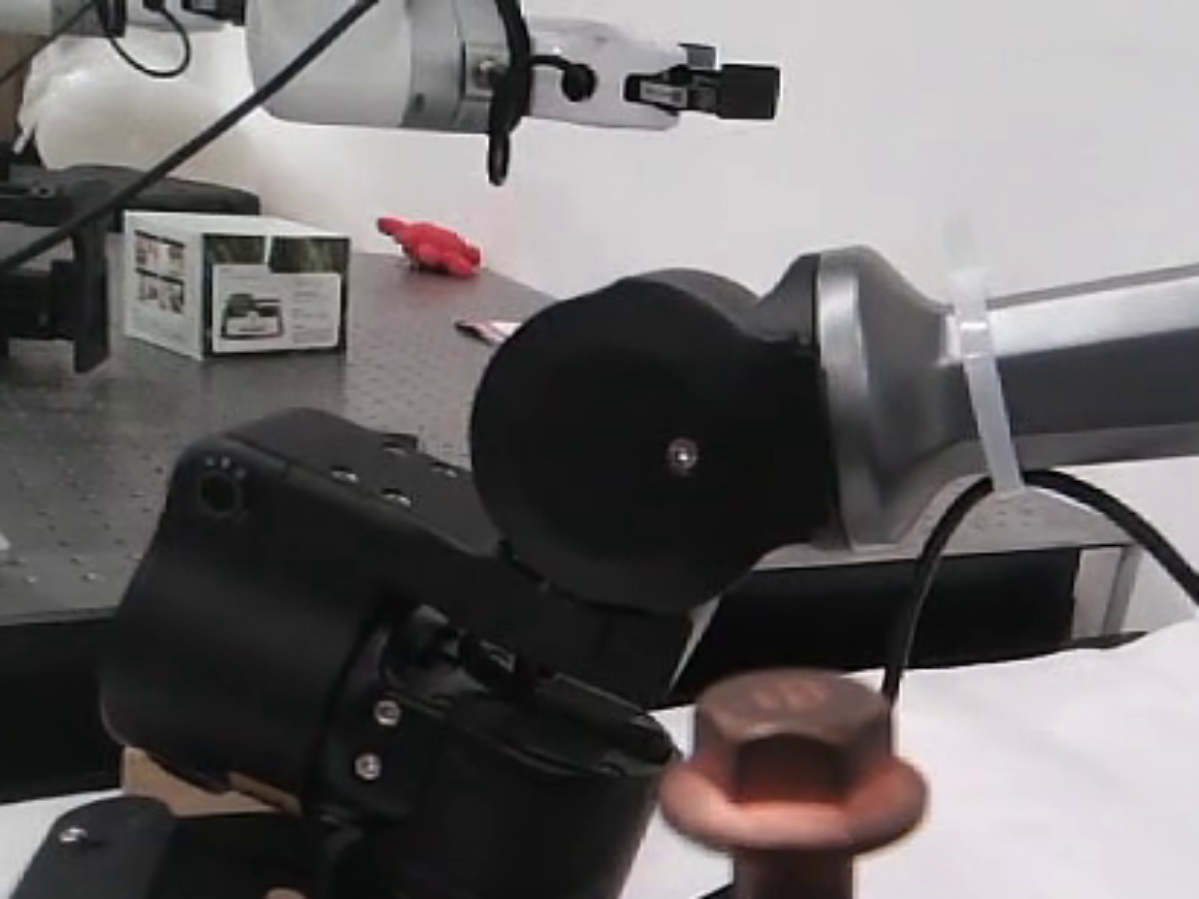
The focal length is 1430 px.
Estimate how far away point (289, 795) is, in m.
0.276
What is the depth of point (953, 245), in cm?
109.1
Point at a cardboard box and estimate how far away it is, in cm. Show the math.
Location: (222, 283)
Opposite edges: (232, 355), (239, 218)
Size in pixels = sqrt((239 - 232)^2 + (355 - 218)^2) = 137 px
Actual size ≈ 10.0 cm
Distance = focal length * actual size / size in pixels = 1430 * 10.0 / 137 = 104.4 cm
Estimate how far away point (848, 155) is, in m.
1.163
